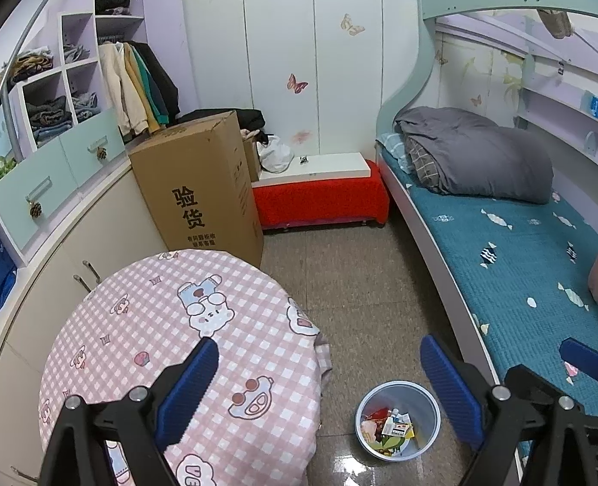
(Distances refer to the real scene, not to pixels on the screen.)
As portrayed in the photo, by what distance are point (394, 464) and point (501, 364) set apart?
52.1cm

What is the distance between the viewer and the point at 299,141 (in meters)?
1.64

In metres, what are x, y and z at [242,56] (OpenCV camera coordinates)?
(-0.357, -1.124, 1.270)

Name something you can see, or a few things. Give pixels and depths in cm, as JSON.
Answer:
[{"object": "red-covered bench", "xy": [320, 197], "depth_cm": 148.9}, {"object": "pink checked cloth", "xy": [166, 322], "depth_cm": 38.5}, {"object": "teal cover", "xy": [531, 270], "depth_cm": 68.9}, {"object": "tall cardboard box", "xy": [200, 189], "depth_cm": 106.5}, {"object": "light blue bin", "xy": [423, 401], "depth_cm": 62.5}]

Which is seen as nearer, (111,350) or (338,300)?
(111,350)

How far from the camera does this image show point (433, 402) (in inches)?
22.68

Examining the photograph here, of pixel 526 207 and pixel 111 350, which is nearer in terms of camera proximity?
pixel 111 350

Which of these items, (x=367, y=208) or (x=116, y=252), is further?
(x=367, y=208)

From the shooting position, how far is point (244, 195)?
1.24m

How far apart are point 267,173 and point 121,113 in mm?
909

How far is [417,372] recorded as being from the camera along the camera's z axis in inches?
35.41

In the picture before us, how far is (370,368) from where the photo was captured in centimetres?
95.3

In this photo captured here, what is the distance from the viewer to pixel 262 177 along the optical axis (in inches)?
58.68

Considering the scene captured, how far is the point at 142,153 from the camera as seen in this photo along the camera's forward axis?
928 mm

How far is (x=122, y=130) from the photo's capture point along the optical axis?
96.6 cm

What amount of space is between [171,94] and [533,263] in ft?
6.31

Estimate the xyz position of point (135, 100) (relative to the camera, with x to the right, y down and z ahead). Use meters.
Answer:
(-0.788, -0.694, 0.946)

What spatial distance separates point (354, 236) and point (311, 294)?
1.686 feet
